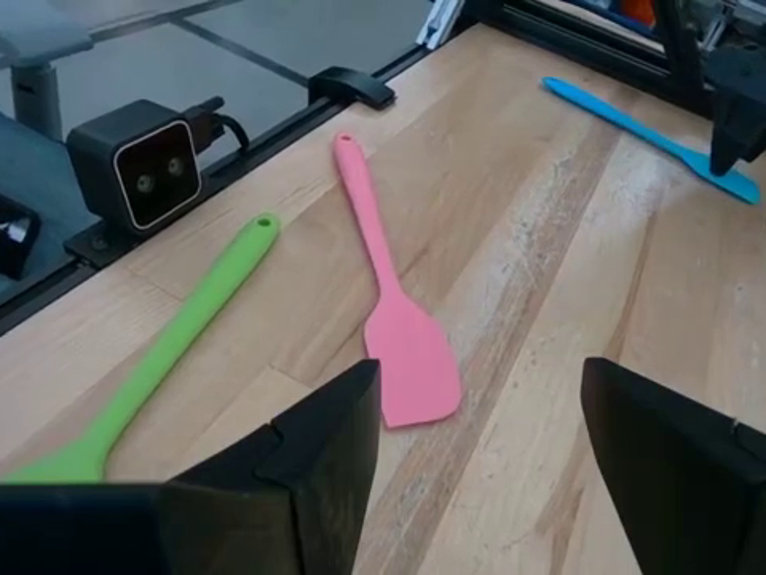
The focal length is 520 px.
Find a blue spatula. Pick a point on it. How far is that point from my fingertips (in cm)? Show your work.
Where the fingertips would meet: at (480, 378), depth: about 10.9 cm
Blue spatula: at (734, 182), depth: about 42.2 cm
Ahead = object depth - fingertip depth = 42.2 - 10.9 = 31.3 cm
Right of the fingertips: about 23.9 cm
Down from the fingertips: about -10.6 cm
Distance = sqrt(ahead^2 + right^2 + down^2) = sqrt(31.3^2 + 23.9^2 + (-10.6)^2) = 40.8 cm
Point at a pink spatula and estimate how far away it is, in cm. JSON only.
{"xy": [404, 336], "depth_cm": 24.4}
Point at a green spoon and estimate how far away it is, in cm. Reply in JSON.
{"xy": [74, 465], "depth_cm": 17.5}
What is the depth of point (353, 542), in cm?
8.4
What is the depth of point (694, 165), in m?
0.43
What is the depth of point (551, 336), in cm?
26.7
